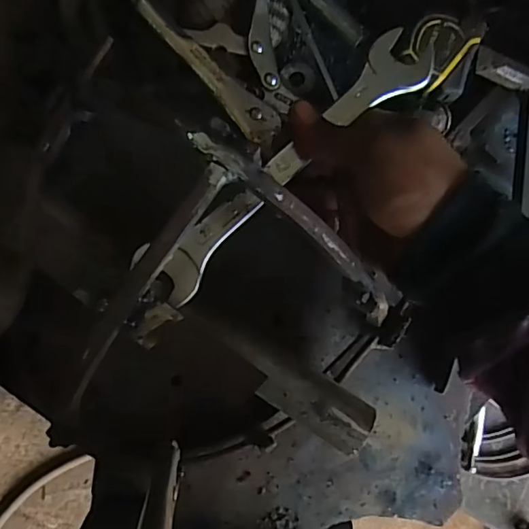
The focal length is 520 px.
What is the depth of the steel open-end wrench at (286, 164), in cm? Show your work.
Edge pixels: (432, 44), (176, 307)
Physical size across the line of sight ≈ 20.6 cm
Size in the image = √((432 - 176)² + (307 - 44)²) = 367 px
Depth = focal length × physical size / size in the image = 520 × 20.6 / 367 = 29.2 cm
